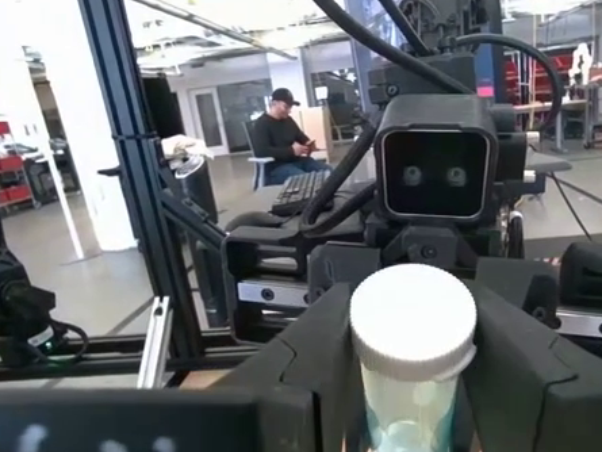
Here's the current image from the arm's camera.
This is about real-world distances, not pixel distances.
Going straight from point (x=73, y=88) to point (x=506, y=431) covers 177.7 inches.
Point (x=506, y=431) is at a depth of 2.8 inches.
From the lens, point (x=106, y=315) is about 114.8 inches away.
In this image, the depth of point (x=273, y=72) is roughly 196.2 inches.
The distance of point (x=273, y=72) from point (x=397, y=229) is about 200.8 inches.
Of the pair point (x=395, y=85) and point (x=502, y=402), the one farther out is point (x=395, y=85).
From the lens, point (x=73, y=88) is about 156.3 inches away.
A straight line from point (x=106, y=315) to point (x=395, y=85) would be 119.3 inches long.
